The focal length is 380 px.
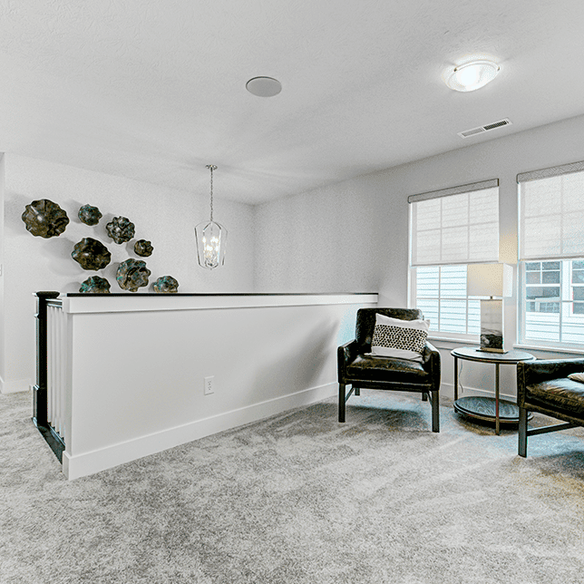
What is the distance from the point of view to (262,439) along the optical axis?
2.62m

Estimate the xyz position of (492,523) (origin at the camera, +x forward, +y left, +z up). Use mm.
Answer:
(1680, -901, -1038)

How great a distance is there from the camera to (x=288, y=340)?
10.9ft

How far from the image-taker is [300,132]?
335cm

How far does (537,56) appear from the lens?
7.30 ft

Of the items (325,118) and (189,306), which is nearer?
(189,306)

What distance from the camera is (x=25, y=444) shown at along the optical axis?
98.9 inches

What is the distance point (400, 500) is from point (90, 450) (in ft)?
5.63

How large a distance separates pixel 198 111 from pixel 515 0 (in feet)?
7.03

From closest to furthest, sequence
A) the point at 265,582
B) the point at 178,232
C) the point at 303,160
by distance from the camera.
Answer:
the point at 265,582 → the point at 303,160 → the point at 178,232

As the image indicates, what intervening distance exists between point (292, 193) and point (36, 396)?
3.87 metres

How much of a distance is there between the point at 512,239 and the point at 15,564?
389cm

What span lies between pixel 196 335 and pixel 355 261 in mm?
2506

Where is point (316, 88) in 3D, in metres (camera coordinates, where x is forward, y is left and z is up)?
(2.59, -0.17, 1.41)

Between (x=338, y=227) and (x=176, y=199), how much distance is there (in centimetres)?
226

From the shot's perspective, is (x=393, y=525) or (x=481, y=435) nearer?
(x=393, y=525)

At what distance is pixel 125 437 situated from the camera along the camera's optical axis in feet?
7.54

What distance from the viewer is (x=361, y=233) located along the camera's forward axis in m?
4.52

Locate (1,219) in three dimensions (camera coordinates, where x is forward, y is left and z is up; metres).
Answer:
(3.91, 3.01, 0.76)

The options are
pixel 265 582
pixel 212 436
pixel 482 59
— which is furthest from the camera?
pixel 212 436

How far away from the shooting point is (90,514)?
68.5 inches

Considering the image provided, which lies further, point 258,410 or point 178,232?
point 178,232

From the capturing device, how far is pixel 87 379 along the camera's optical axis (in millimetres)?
2145
